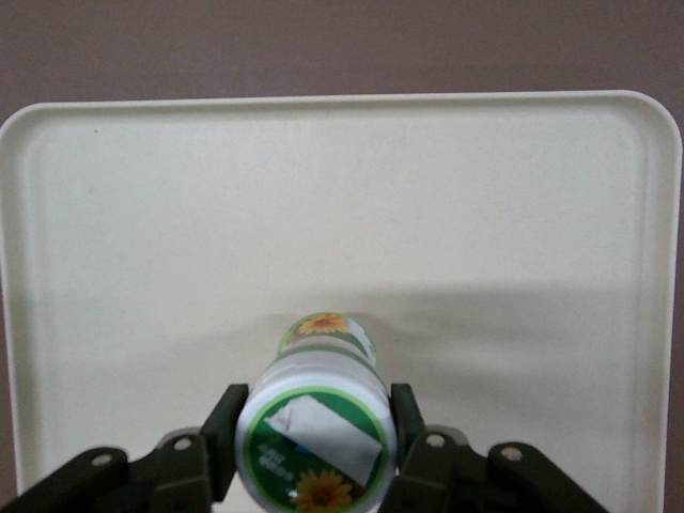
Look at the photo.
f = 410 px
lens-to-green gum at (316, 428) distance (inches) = 5.0
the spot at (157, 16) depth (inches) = 9.4
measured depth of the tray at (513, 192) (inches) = 9.4
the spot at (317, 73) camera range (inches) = 9.4
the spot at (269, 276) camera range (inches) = 9.7
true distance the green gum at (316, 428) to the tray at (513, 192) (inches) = 7.0
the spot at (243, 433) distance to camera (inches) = 5.0
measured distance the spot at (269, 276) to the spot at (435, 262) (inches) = 3.9
